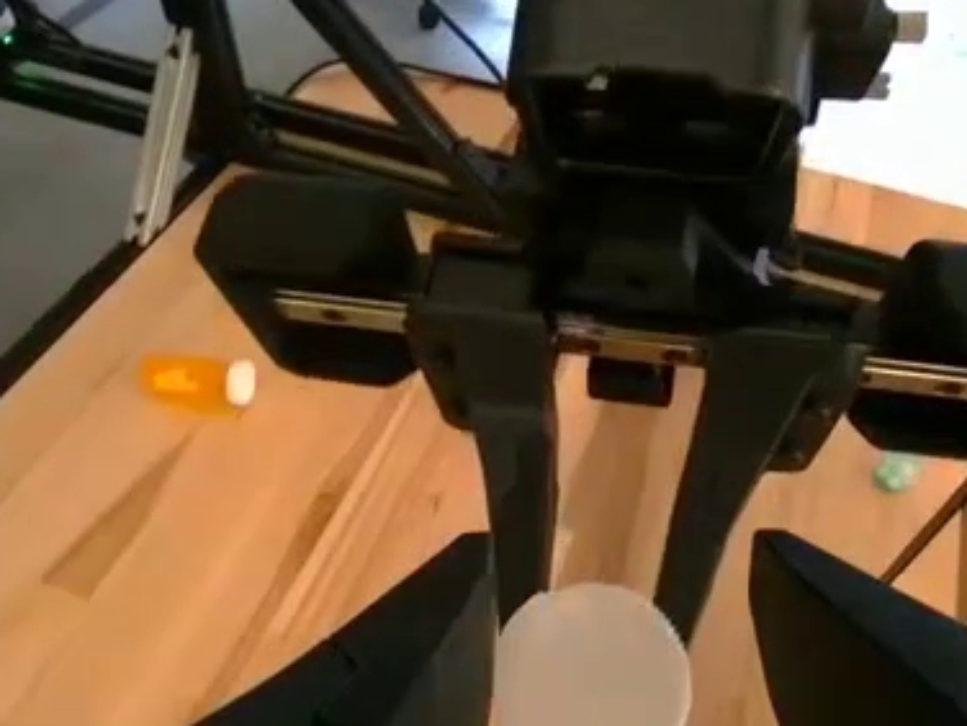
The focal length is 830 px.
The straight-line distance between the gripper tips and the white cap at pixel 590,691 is 1.9 cm.
